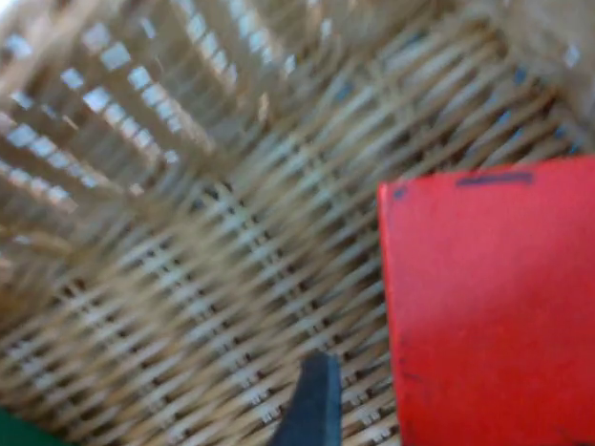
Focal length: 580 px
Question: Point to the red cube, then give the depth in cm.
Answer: x=489, y=307, 10cm

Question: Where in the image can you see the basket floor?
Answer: x=182, y=242

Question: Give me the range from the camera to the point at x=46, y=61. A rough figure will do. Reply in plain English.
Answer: In this image, the depth of the point at x=46, y=61 is roughly 11cm.

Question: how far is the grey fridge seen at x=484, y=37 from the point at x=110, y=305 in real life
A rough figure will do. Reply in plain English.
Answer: I can't tell, because I don't see any grey fridge.

